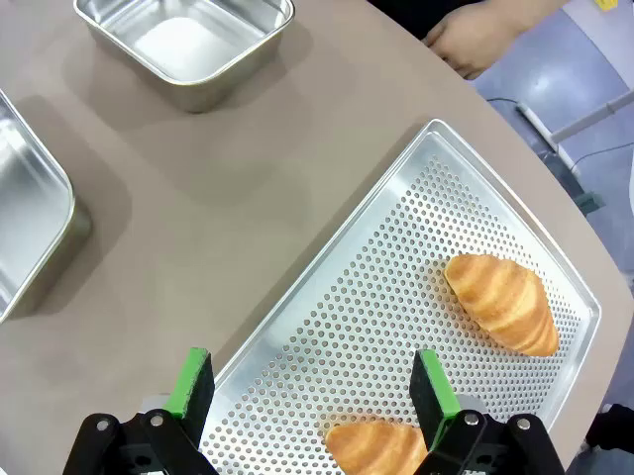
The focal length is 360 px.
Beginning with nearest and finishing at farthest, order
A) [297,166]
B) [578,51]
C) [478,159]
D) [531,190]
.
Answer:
[297,166], [478,159], [531,190], [578,51]

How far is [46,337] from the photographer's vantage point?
0.713ft

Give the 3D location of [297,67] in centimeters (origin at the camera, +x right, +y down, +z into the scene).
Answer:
(-1.8, -16.0, 29.5)

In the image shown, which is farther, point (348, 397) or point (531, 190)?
point (531, 190)

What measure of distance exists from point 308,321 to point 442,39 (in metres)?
0.392

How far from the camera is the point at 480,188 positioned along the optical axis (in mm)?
316

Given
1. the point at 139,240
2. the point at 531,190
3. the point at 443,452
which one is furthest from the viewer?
the point at 531,190

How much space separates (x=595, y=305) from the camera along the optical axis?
1.064 ft

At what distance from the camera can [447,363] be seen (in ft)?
0.927

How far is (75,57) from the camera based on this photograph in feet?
0.827

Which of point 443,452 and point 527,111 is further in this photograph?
point 527,111

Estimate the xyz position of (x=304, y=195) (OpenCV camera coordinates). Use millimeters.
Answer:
(-11, -39, 278)

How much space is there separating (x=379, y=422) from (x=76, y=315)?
253mm

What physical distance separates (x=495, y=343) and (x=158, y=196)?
0.315 meters

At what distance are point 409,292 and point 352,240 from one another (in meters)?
0.064

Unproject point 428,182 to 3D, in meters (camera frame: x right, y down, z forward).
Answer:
(0.097, -0.055, 0.303)

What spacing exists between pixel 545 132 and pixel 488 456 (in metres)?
1.861

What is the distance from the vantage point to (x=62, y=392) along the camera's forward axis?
0.214 metres

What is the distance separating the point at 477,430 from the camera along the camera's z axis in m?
0.081

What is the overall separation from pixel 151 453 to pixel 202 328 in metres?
0.173

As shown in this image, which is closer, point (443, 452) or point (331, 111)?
point (443, 452)

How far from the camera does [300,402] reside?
252mm

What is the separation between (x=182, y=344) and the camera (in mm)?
242
